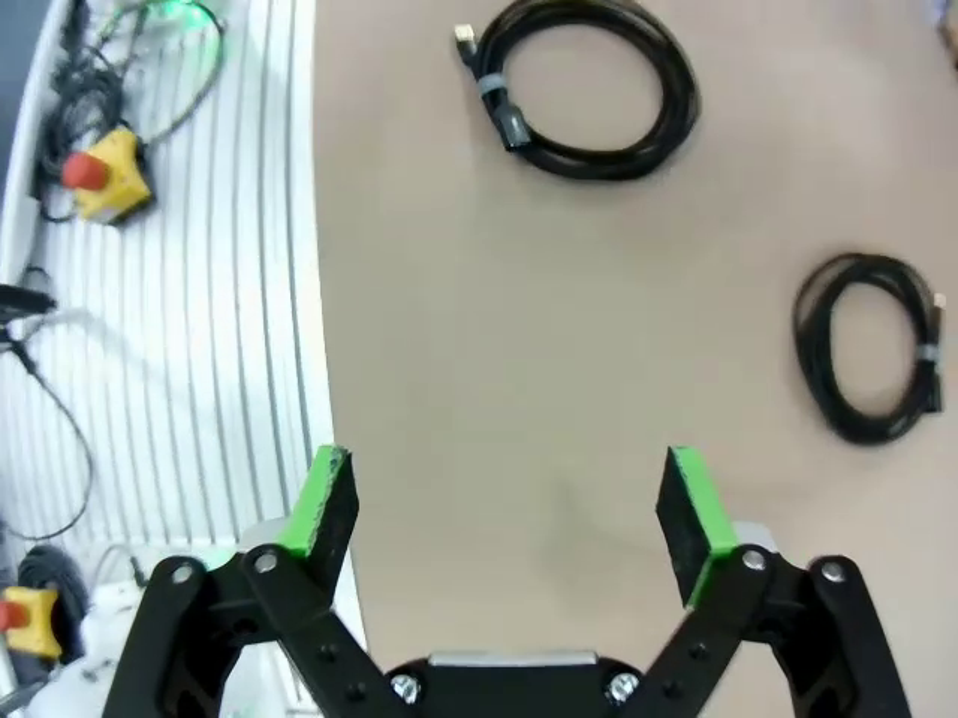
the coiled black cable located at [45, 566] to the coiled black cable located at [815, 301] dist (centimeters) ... 81.6
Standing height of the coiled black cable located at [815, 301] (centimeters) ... 1.8
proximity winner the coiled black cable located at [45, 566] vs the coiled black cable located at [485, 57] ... coiled black cable located at [485, 57]
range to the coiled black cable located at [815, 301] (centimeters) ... 31.0
